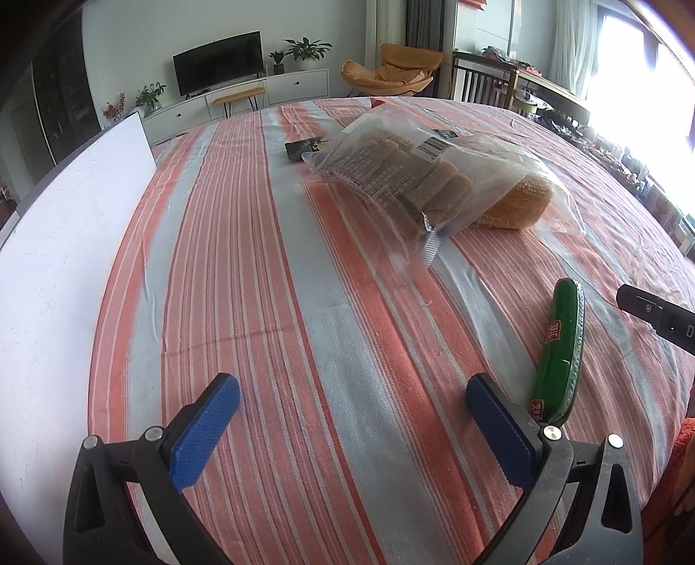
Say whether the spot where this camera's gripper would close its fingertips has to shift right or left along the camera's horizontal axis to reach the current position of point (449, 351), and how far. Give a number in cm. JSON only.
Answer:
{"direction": "right", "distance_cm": 4.8}

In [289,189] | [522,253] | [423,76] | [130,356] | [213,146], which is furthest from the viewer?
[423,76]

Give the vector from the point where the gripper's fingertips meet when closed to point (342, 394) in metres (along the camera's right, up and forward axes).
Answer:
(-0.004, -0.006, -0.021)

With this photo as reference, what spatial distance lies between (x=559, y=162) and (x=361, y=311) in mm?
454

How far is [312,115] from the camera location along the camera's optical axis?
0.352m

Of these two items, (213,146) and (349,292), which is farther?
(213,146)

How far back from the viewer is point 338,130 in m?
0.298

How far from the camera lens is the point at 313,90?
2.000m

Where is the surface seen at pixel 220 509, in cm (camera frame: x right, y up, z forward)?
(-5.5, -8.8, 7.6)

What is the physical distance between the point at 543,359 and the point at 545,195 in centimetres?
11.9

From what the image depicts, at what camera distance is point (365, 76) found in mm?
1494

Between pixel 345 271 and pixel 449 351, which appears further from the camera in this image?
pixel 345 271

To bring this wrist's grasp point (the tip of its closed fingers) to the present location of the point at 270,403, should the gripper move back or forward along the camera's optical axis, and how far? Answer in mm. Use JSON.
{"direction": "back", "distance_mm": 24}

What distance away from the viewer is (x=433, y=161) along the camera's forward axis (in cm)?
13.5

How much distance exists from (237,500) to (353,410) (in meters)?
0.065

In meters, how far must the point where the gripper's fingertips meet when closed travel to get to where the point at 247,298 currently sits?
0.068

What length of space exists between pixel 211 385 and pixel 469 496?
4.54 inches

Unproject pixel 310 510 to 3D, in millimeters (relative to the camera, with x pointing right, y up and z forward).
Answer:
(-16, -83, 80)

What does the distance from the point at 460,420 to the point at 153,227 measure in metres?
0.272

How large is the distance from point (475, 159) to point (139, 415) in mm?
249

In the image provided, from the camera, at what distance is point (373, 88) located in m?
1.417

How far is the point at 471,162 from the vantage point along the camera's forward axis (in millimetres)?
143

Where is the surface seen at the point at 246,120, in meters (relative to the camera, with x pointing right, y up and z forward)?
(-0.185, 0.317, 0.371)

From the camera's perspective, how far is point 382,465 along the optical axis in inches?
3.60

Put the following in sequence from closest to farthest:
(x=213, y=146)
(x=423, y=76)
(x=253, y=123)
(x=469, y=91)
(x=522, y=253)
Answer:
(x=522, y=253), (x=213, y=146), (x=253, y=123), (x=423, y=76), (x=469, y=91)

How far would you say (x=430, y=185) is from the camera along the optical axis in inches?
5.09
